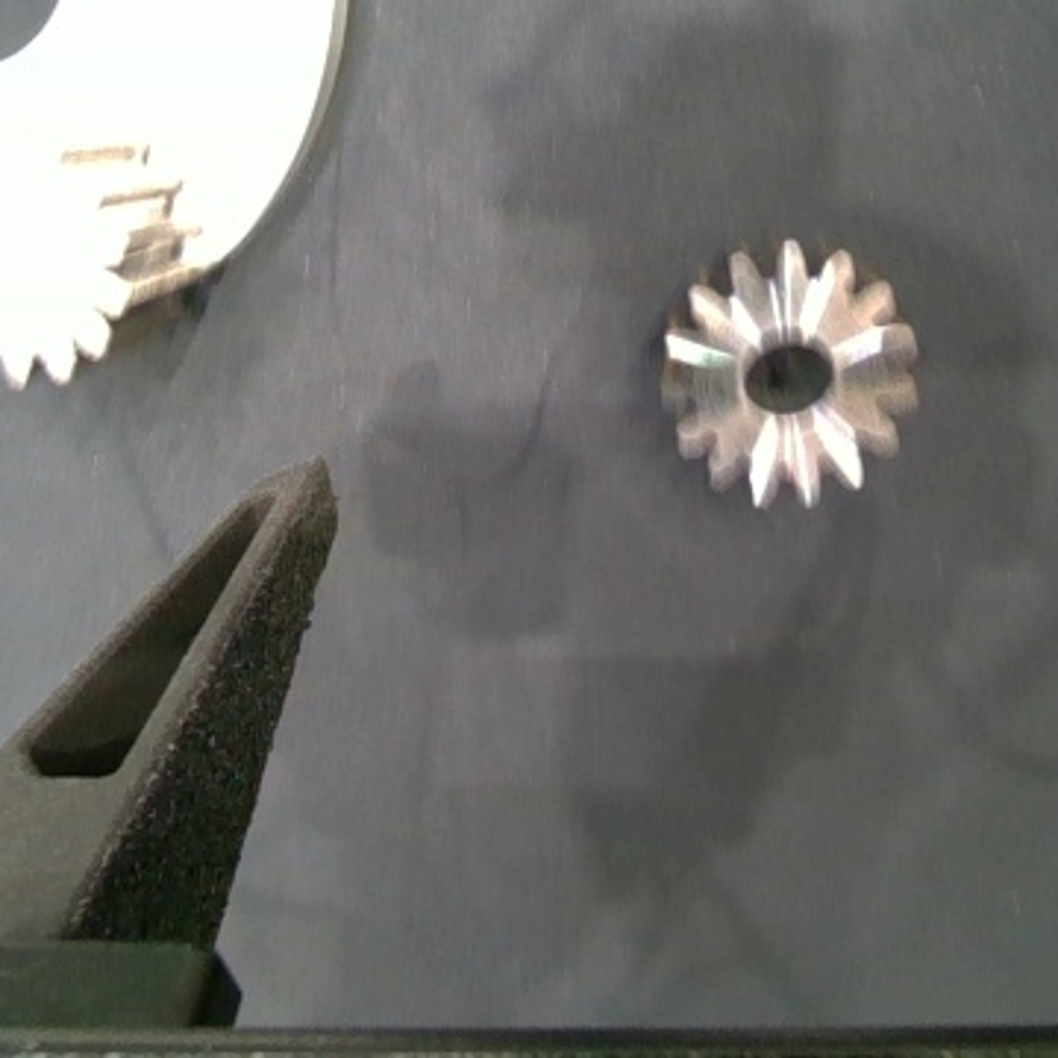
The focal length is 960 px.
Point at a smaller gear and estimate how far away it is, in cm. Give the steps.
Location: (789, 380)
Endpoints: (665, 374), (912, 374)
Apparent size = 912 - 665 = 247 px
Real size ≈ 4.1 cm
Depth = focal length × real size / apparent size = 960 × 4.1 / 247 = 15.9 cm
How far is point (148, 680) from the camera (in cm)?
8.8
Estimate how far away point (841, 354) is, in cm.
15.7
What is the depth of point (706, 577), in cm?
20.2
